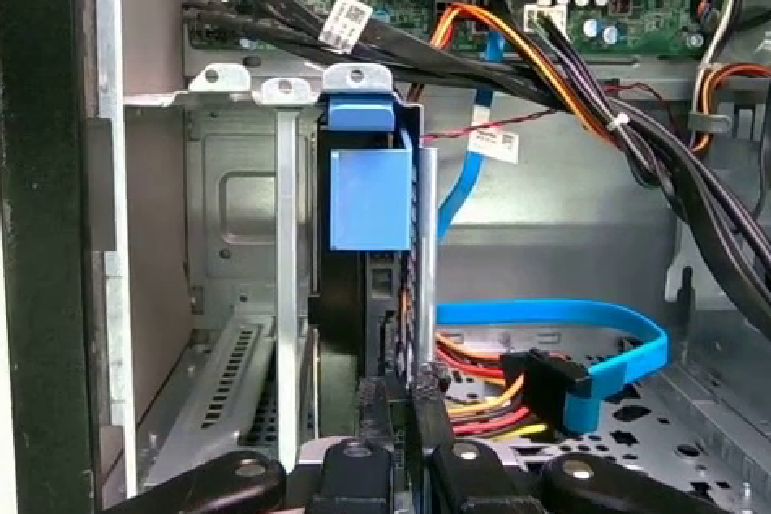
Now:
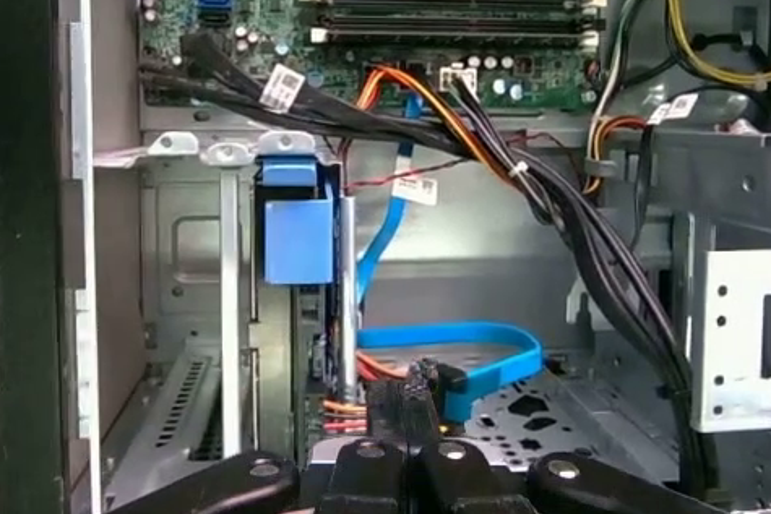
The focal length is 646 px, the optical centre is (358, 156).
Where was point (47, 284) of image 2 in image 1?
[71, 246]
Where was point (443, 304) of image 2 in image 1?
[517, 274]
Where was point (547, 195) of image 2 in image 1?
[653, 153]
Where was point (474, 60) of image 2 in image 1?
out of view
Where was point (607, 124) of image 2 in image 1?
[719, 72]
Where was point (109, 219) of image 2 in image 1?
[150, 173]
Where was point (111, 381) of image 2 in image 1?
[153, 351]
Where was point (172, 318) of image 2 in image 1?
[220, 282]
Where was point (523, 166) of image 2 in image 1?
[624, 118]
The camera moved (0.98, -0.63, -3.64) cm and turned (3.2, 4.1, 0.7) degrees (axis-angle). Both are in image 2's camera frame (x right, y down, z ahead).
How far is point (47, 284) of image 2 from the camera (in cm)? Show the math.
In image 1: (71, 246)
Lens distortion: small
With the camera's turn undone = (71, 246) rotated by (-3.2, -4.1, -0.7) degrees = (12, 291)
Disparity in x = 12 − 47 = -35 px
Pixels from centre = 12 − 358 = -346 px
Depth = (focal length × move right − pixels from centre × move ahead) / disparity = (646 × 0.98 − (-346) × (-3.64)) / (-35) = (633.08 − 1259.44) / (-35) = -626.36 / (-35) = 17.9 cm
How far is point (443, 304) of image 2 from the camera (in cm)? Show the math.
In image 1: (517, 274)
Lens distortion: small
With the camera's turn undone = (517, 274) rotated by (-3.2, -4.1, -0.7) degrees = (472, 308)
Disparity in x = 472 − 443 = 29 px
Pixels from centre = 472 − 358 = 114 px
Depth = (focal length × move right − pixels from centre × move ahead) / disparity = (646 × 0.98 − 114 × (-3.64)) / 29 = (633.08 − (-414.96)) / 29 = 1048.04 / 29 = 36.1 cm
